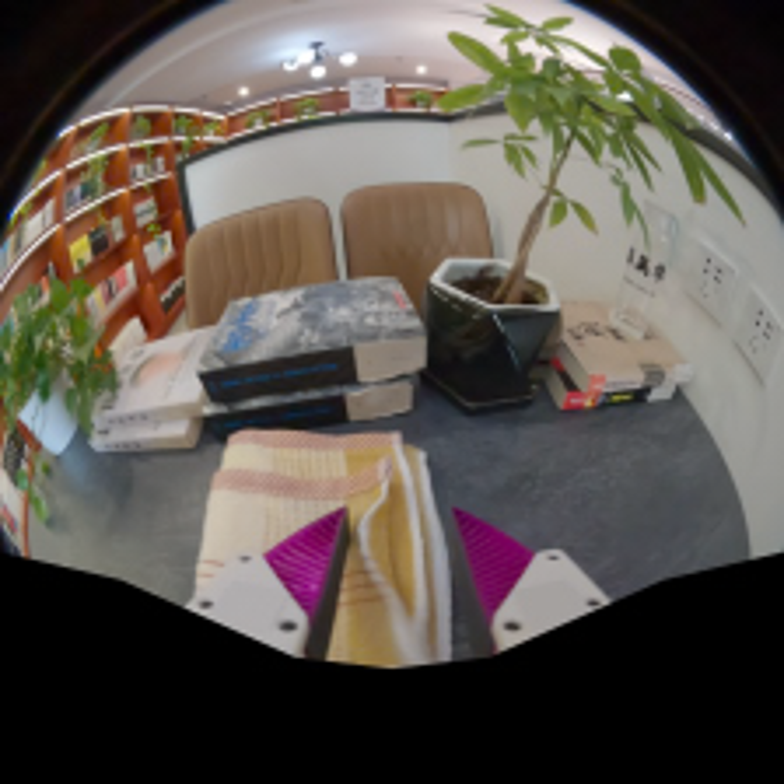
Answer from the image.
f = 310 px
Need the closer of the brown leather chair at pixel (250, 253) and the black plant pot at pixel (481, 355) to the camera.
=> the black plant pot
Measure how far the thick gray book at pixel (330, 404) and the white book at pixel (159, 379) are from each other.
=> approx. 223 millimeters
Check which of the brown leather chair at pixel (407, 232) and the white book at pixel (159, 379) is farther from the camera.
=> the brown leather chair
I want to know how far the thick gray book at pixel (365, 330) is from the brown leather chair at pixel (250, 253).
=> approx. 580 millimeters
